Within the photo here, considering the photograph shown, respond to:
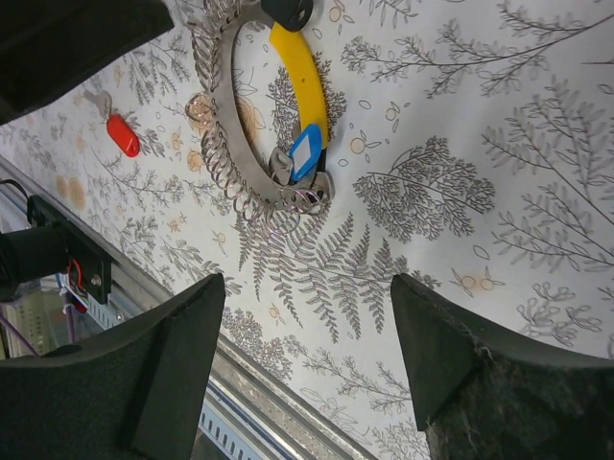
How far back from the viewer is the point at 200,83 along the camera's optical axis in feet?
0.913

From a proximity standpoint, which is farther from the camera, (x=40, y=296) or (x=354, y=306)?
(x=40, y=296)

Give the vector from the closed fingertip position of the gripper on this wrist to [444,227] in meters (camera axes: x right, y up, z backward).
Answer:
(0.071, 0.022, -0.046)

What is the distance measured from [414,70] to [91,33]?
14.7cm

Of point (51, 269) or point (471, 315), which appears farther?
point (51, 269)

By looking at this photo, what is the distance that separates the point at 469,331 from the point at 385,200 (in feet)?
0.429

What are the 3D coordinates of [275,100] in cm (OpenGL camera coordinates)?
(-2.2, 8.6, -24.0)

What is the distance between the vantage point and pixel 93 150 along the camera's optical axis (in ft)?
1.303

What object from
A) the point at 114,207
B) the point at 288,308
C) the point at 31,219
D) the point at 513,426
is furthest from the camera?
the point at 31,219

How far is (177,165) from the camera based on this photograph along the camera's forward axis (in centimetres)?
31.7

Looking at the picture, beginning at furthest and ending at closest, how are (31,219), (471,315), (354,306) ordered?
(31,219) → (354,306) → (471,315)

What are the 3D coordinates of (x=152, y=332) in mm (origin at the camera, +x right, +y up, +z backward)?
(-37, -23, -87)

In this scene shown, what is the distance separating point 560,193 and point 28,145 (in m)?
0.602

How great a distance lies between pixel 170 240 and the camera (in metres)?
0.349

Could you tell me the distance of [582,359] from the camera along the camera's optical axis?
69 mm

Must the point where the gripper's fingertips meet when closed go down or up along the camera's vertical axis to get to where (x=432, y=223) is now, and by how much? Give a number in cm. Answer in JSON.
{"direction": "up", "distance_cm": 2.4}

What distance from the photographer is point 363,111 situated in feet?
0.680

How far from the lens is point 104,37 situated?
0.519ft

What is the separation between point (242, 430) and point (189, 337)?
28.9 centimetres

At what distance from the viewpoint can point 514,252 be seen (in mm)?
178

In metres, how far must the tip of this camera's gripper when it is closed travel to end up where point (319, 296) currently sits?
0.110

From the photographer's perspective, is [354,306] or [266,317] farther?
[266,317]

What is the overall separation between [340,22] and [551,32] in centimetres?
10.3

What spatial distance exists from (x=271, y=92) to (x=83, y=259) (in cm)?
34.2

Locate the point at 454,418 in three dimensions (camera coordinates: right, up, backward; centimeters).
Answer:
(3.3, -4.3, -8.6)

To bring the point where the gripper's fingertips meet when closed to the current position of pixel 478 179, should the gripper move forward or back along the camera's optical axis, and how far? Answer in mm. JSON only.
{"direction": "forward", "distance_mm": 31}

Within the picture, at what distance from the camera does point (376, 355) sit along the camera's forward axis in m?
0.239
